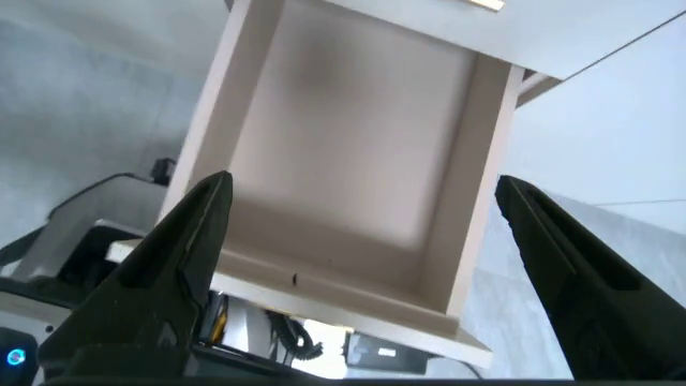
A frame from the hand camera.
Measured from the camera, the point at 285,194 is 52.7 centimeters away.
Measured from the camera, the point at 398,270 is 52.7 centimeters away.
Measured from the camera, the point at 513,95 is 43.0 centimeters away.
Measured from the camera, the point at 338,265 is 52.3 centimeters away.
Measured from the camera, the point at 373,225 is 53.3 centimeters away.
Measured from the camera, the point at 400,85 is 55.3 centimeters away.
